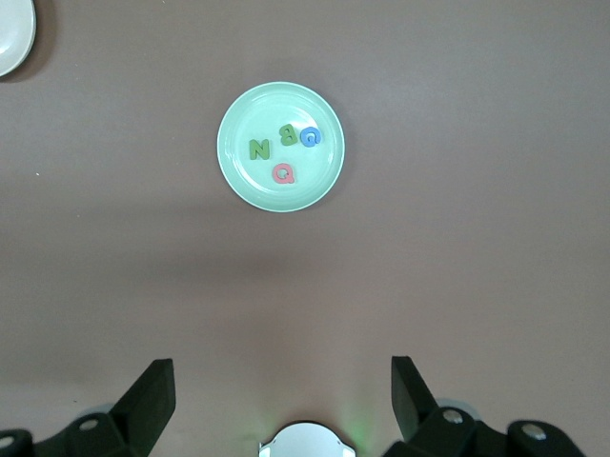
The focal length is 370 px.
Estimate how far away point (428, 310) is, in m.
0.65
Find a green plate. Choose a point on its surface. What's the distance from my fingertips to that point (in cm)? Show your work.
Where the fingertips would meet: at (283, 364), depth ≈ 16.4 cm
Green plate: at (280, 133), depth ≈ 58.8 cm
Ahead = object depth − fingertip depth = 58.8 − 16.4 = 42.4 cm
Right of the fingertips ≈ -3.2 cm
Down from the fingertips ≈ -21.3 cm
Straight-line distance = √(ahead² + right² + down²) = √(42.4² + (-3.2)² + (-21.3)²) = 47.6 cm
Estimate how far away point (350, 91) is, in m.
0.57
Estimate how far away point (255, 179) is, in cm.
60.5
